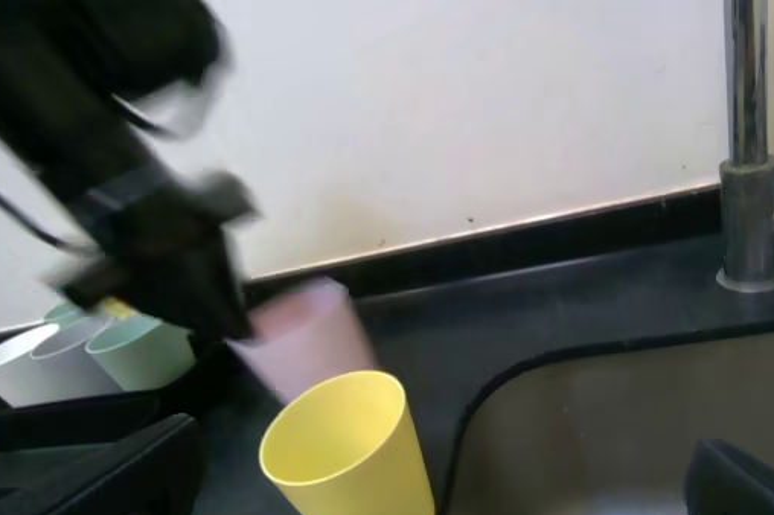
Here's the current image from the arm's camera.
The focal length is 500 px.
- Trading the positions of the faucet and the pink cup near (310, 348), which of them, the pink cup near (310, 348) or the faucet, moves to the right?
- The pink cup
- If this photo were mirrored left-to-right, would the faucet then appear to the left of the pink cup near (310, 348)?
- Yes
